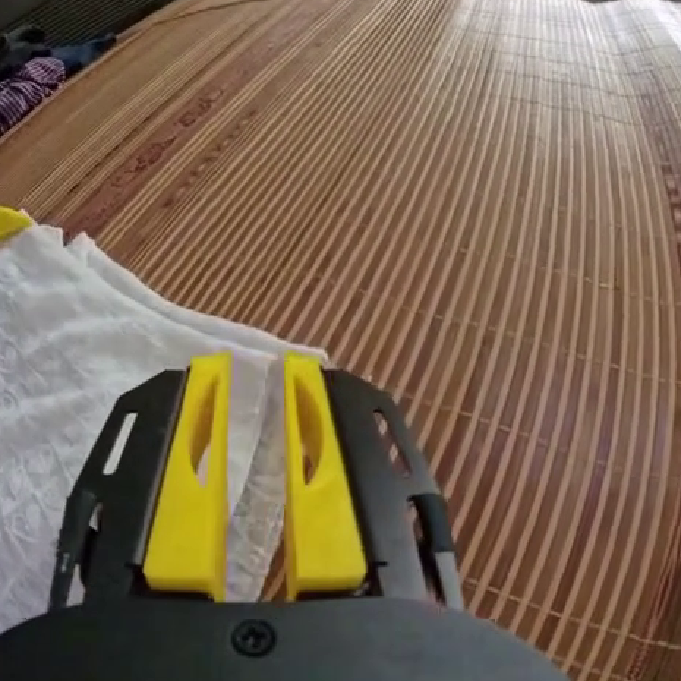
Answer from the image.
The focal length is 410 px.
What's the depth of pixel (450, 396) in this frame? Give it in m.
Its depth is about 0.328 metres.
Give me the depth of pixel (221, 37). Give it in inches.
36.7 inches.
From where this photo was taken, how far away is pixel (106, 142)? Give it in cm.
71.0 centimetres, roughly.
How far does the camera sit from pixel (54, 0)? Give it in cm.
129.4 centimetres or so.
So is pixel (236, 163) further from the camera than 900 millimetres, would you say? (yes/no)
no
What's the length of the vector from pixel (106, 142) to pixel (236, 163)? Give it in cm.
40.0 centimetres
